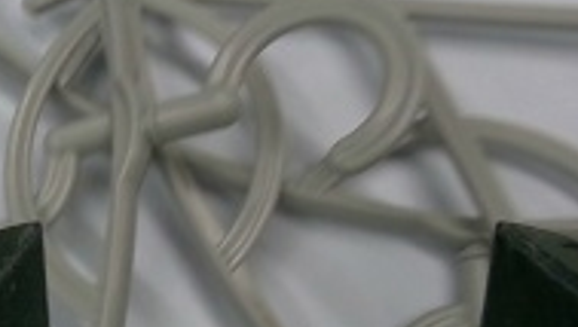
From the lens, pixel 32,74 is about 9.7 inches away.
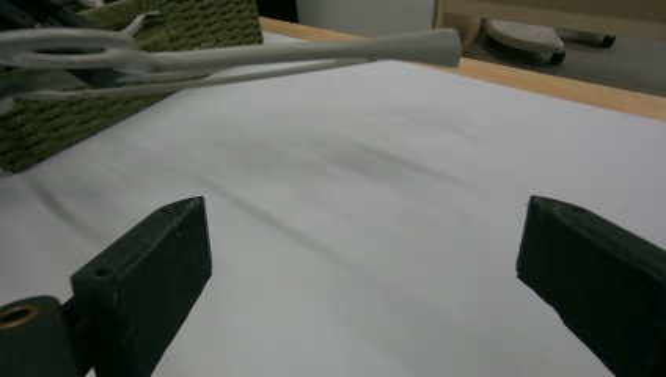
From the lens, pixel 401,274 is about 9.6 inches away.
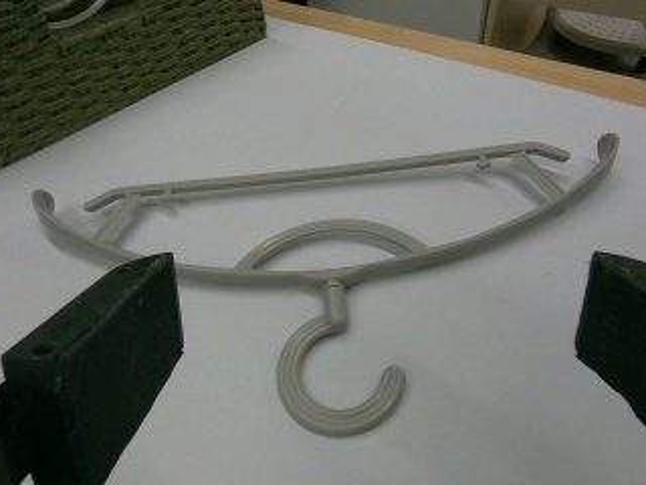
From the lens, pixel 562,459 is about 7.3 inches away.
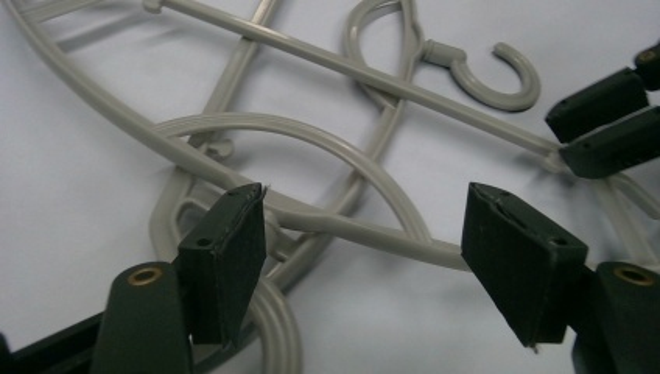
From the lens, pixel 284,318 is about 4.8 inches away.
